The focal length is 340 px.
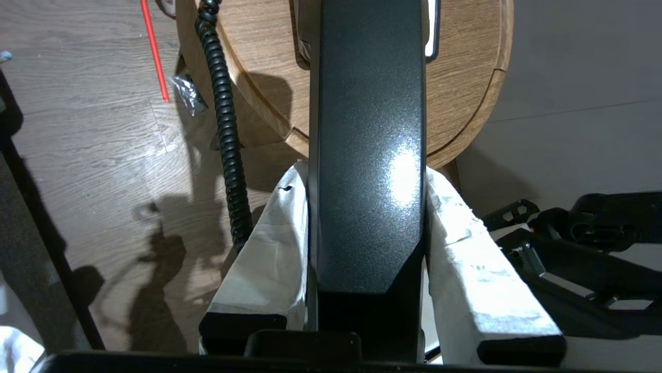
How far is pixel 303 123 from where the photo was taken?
31.8 cm

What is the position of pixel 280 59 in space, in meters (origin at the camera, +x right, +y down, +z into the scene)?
(-0.049, -0.124, 0.317)

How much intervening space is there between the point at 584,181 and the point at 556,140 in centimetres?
12.3

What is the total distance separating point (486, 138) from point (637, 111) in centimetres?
36.9

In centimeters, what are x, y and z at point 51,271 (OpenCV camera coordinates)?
(-50.6, 14.5, 60.0)

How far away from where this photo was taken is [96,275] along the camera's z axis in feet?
2.47

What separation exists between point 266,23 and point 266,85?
2.47 inches

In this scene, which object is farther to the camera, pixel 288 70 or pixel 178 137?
pixel 178 137

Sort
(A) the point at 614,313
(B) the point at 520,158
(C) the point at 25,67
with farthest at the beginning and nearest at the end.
(B) the point at 520,158 > (C) the point at 25,67 > (A) the point at 614,313

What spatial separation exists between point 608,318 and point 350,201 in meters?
0.28

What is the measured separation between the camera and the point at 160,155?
80.0cm

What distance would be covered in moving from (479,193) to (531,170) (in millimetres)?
214

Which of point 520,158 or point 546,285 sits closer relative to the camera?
point 546,285

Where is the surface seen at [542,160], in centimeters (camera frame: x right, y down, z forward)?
(58.3, -8.5, 92.0)

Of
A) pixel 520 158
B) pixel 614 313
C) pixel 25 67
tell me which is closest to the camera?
pixel 614 313

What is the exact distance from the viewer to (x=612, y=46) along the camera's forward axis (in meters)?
0.71

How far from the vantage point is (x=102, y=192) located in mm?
750

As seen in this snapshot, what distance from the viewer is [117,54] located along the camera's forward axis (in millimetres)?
751

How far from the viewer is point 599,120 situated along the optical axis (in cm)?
77.9

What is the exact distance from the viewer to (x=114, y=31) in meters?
0.75

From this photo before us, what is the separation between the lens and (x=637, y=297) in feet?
0.97

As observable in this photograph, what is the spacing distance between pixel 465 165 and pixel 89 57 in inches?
43.50
